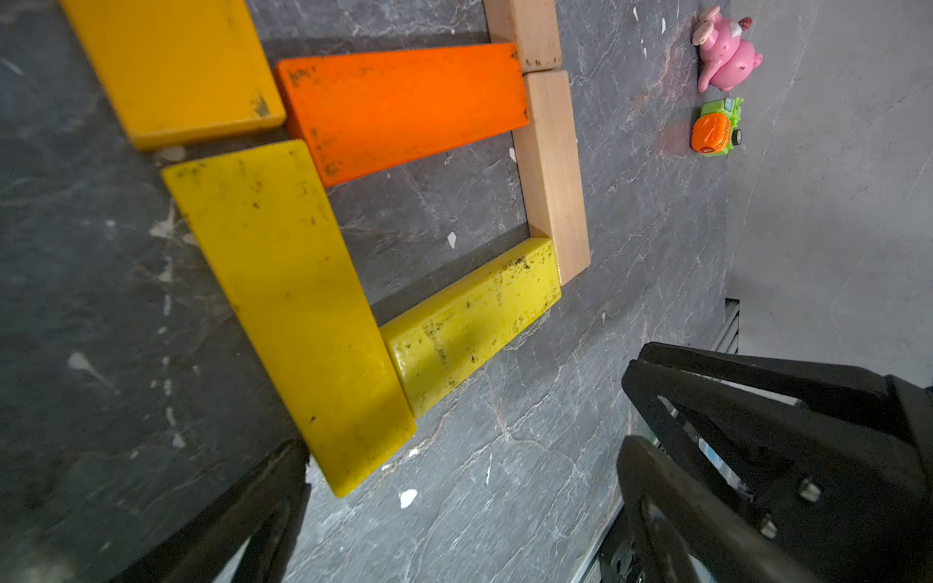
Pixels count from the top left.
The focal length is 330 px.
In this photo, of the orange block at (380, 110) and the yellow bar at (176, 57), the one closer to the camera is the yellow bar.
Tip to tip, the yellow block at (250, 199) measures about 8.8 cm.
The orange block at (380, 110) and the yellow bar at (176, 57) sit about 4.4 cm from each other.
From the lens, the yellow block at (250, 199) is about 7.5 cm away.
